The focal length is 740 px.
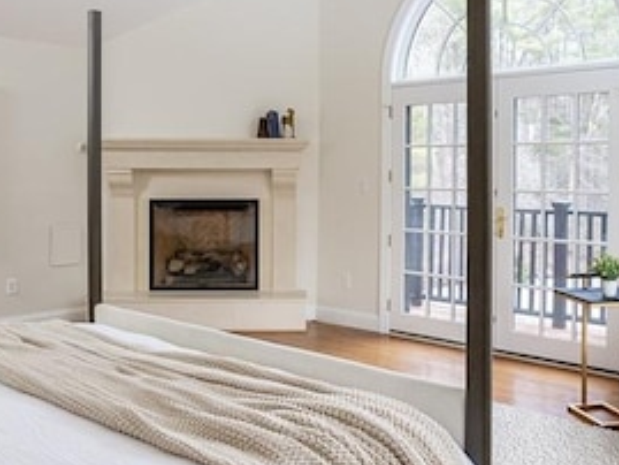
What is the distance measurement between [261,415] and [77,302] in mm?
4825

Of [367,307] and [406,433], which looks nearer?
[406,433]

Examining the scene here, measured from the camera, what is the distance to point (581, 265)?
182 inches

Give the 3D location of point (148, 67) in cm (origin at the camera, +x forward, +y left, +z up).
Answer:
(610, 128, 131)

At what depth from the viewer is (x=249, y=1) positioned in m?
6.14

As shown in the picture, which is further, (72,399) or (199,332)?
(199,332)

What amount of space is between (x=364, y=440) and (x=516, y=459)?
71.4 inches

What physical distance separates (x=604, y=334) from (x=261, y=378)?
334 centimetres

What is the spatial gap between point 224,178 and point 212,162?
0.18 metres

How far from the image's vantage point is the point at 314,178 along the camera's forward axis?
20.1 feet

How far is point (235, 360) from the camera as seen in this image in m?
2.16

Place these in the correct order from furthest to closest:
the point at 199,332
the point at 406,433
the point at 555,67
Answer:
the point at 555,67
the point at 199,332
the point at 406,433

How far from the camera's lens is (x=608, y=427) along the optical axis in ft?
11.3

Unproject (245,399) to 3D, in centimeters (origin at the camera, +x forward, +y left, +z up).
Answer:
(172, 15, -39)

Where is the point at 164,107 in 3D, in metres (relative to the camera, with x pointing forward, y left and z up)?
(6.12, 1.16, 1.01)

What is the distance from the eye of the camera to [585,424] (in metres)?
3.50

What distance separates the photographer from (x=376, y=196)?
5.71 metres

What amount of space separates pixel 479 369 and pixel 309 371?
55 cm

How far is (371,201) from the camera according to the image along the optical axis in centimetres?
574

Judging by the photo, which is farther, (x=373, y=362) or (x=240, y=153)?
(x=240, y=153)

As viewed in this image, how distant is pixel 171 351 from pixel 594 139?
327 centimetres

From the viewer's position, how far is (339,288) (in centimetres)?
600

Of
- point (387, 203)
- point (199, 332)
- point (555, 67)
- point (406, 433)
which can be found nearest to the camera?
point (406, 433)
